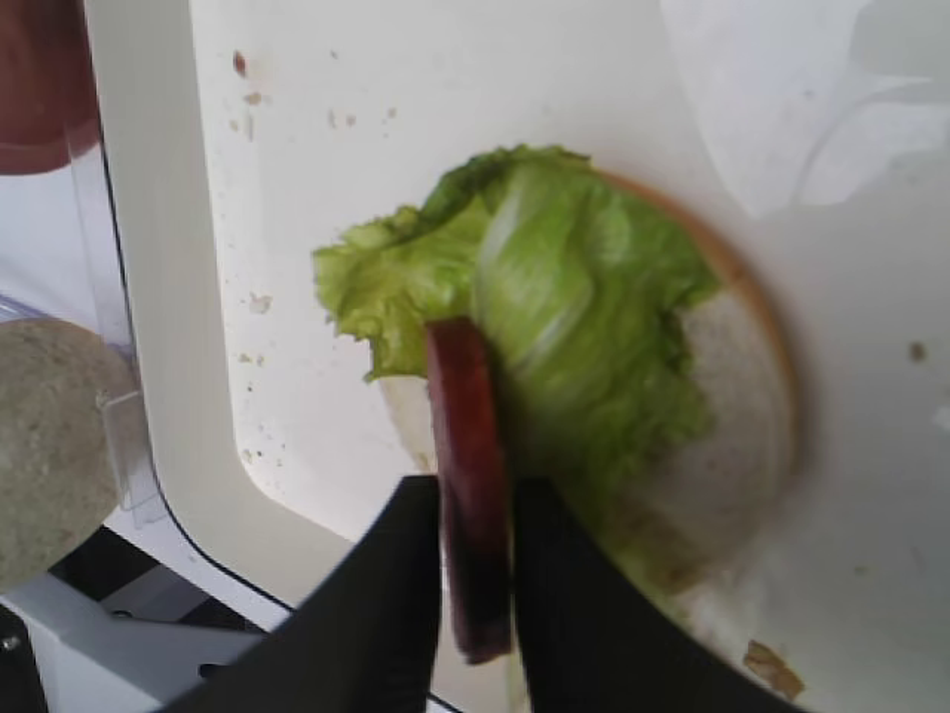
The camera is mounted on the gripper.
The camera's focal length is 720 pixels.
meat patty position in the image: <471, 476>
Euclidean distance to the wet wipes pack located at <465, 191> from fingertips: Not visible
